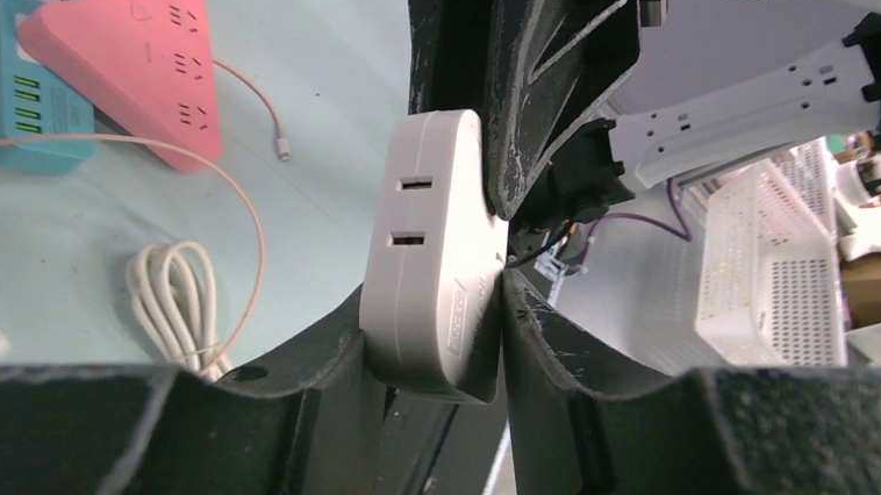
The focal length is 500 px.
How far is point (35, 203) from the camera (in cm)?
32.8
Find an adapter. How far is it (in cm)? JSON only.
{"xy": [430, 320], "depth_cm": 9.8}
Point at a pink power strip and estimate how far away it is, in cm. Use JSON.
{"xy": [122, 42], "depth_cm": 33.7}
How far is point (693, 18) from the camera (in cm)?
66.3
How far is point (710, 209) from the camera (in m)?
0.85
